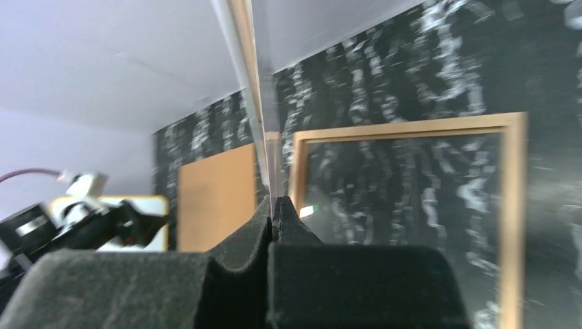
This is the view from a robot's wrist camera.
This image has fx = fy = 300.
distant one of the spot at pixel (95, 49), the spot at pixel (399, 53)	the spot at pixel (95, 49)
distant one of the spot at pixel (386, 178), the spot at pixel (135, 175)	the spot at pixel (135, 175)
depth to the spot at pixel (567, 294)	30.2 cm
the spot at pixel (399, 53) to the spot at pixel (95, 49) straight line	51.6 cm
nearest pick (the spot at pixel (417, 105), the spot at pixel (318, 163))	the spot at pixel (417, 105)
